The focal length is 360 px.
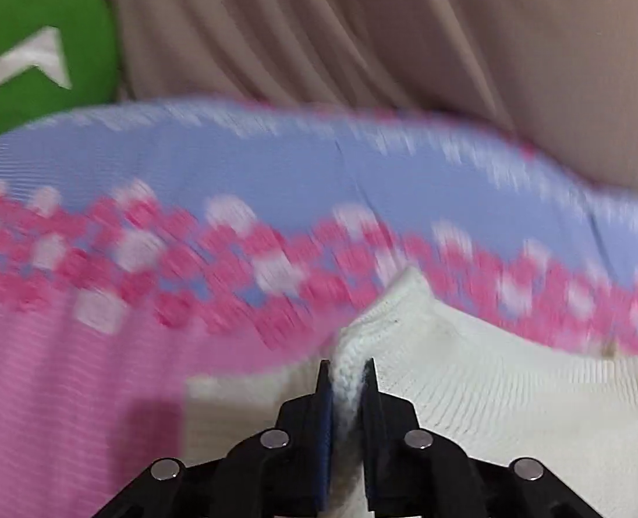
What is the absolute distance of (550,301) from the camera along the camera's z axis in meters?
0.282

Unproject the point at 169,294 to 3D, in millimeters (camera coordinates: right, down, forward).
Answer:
(-99, 23, 225)

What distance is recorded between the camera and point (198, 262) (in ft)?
0.814

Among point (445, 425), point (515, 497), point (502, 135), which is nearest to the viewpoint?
point (515, 497)

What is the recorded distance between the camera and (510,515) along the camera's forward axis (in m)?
0.055

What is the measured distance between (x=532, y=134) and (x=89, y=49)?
2.239ft

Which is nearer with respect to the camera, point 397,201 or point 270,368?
point 270,368

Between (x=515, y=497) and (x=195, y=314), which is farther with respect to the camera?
(x=195, y=314)

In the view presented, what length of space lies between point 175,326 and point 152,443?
76 mm

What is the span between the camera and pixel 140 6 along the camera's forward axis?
1.234 feet

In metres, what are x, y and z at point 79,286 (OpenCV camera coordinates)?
(-0.168, 0.016, 0.212)

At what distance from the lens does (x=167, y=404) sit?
0.565ft

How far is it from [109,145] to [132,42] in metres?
0.237

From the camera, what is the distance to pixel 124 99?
19.02 inches

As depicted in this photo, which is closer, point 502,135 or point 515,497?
point 515,497

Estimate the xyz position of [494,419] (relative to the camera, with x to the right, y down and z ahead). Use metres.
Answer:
(0.094, 0.087, 0.165)

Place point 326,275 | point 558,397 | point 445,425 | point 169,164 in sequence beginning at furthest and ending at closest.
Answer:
point 169,164
point 326,275
point 558,397
point 445,425

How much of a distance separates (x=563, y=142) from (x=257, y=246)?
1.658 ft

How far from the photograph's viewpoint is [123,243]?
0.801 ft

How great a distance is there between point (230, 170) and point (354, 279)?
156 millimetres

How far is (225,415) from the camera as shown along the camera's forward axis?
14.2 centimetres

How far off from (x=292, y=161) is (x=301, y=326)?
7.12 inches

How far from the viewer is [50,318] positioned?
0.191 meters
